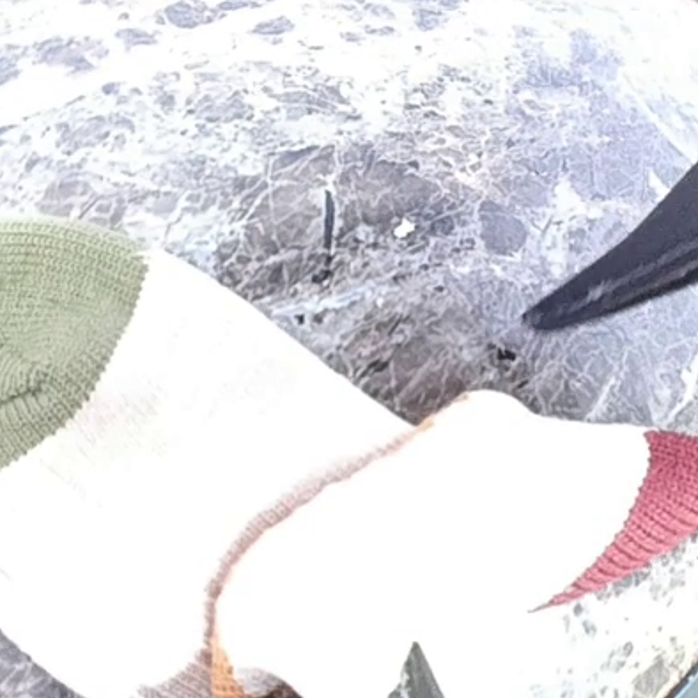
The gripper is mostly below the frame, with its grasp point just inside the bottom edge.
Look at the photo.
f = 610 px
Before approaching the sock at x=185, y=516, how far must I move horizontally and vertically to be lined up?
0.031 m to the left; 0.020 m up
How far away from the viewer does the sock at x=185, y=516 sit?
0.100 m
